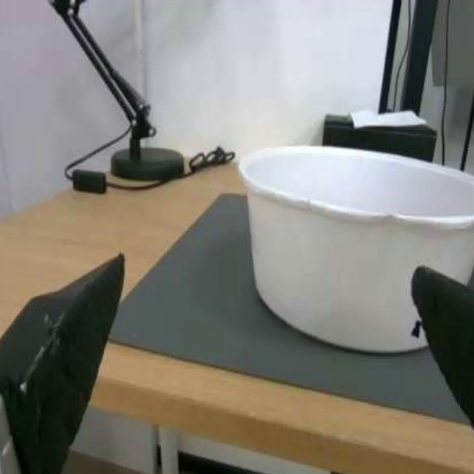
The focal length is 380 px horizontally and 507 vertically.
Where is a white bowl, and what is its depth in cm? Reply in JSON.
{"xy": [347, 220], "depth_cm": 25.9}
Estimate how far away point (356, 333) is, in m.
0.297
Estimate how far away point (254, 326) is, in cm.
33.1
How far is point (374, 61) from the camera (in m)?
0.806
